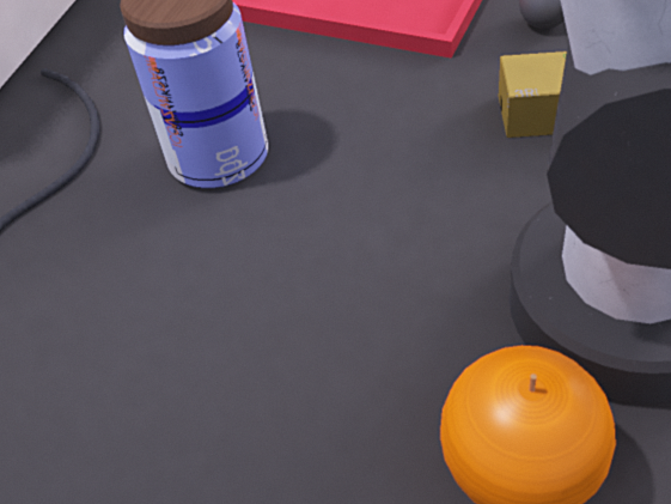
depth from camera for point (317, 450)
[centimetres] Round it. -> 43 cm
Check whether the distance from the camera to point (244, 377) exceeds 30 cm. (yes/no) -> yes
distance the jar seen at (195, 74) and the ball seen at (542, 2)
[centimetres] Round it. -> 28 cm
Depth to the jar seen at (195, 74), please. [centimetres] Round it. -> 49 cm
